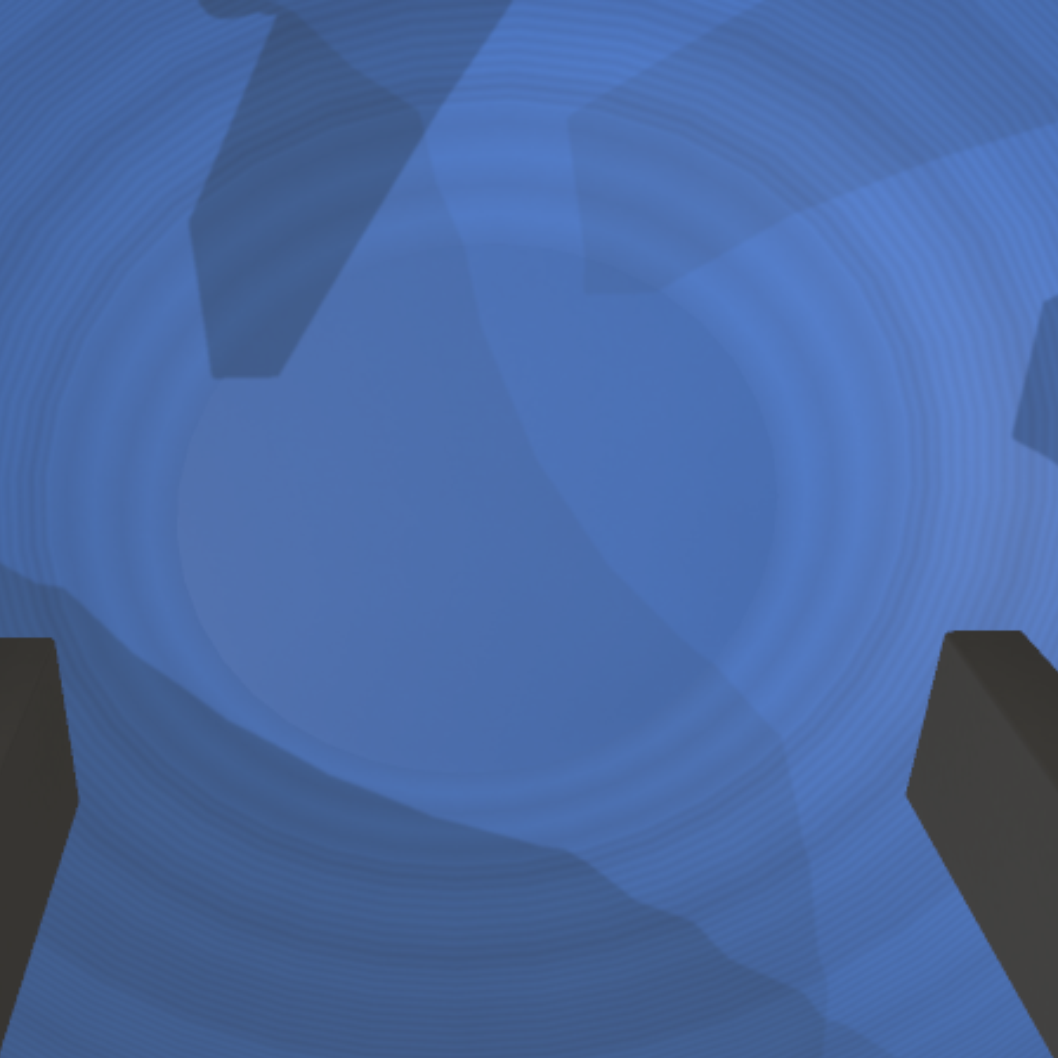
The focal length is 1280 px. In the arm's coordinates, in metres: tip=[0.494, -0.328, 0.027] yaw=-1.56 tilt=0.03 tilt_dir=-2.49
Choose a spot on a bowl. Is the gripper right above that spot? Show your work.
Bowl: pixel (393, 527)
Spot straight below the gripper: (467, 532)
Offset right in the picture ≈ -0.008 m
Offset up in the picture ≈ 0.001 m
Picture right, in the arm's axes = (cos(yaw), sin(yaw)) = (cos(-1.56), sin(-1.56)) = (0.011, -1.000)
Picture up, in the arm's axes = (-sin(yaw), cos(yaw)) = (1.000, 0.011)
Move = offset right × picture right + offset up × picture up = -0.008 × (0.011, -1.000) + 0.001 × (1.000, 0.011) = (0.001, 0.008) m
Goal = tip + move = (0.494, -0.328) + (0.001, 0.008) = (0.495, -0.320) m
Length of the move = √(0.001² + 0.008²) = 0.008 m
Lined up (within 0.02 m)? 0.008 < 0.02, so yes
